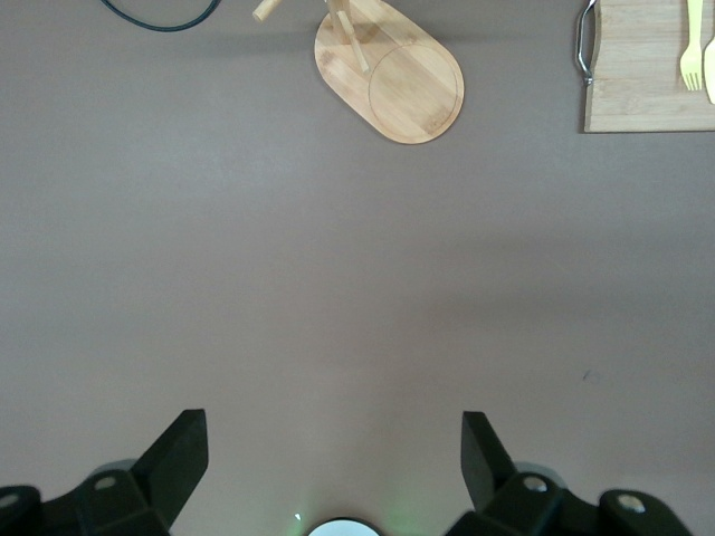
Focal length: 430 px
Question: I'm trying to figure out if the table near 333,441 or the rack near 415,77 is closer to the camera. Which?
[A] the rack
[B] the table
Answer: [A] the rack

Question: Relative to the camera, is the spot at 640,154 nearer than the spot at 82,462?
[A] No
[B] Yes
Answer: [B] Yes

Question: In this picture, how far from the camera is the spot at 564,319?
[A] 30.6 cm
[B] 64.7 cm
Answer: [B] 64.7 cm

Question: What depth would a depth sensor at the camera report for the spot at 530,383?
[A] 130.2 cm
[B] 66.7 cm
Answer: [B] 66.7 cm

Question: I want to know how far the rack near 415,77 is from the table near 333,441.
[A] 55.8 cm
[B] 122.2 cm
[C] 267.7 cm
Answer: [A] 55.8 cm

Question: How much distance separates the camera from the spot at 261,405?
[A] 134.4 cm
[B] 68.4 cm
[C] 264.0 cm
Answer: [B] 68.4 cm

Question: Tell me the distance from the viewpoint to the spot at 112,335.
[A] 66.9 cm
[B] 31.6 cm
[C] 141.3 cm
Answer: [A] 66.9 cm

